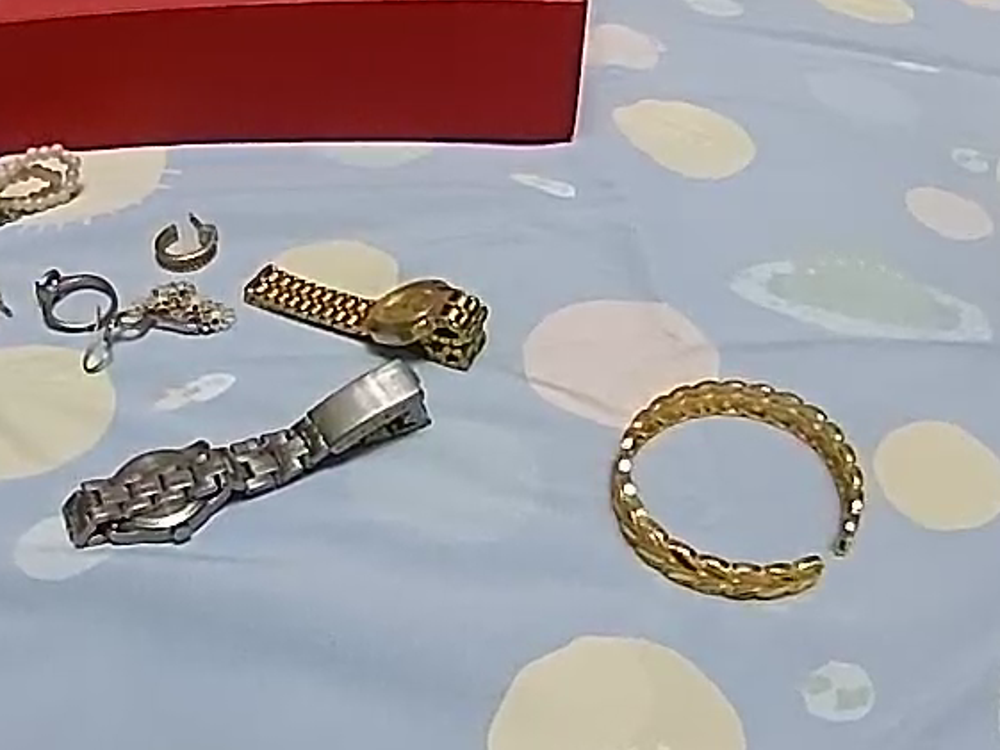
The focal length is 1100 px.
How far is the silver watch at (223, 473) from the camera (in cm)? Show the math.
Physical size ≈ 8.3 cm
Edges: (67, 532), (425, 399)
Apparent size = sqrt((425 - 67)^2 + (532 - 399)^2) = 382 px
Distance from the camera = focal length * physical size / apparent size = 1100 * 8.3 / 382 = 23.9 cm
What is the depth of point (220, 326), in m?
0.275
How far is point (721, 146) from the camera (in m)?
0.333
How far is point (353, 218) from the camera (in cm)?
30.7
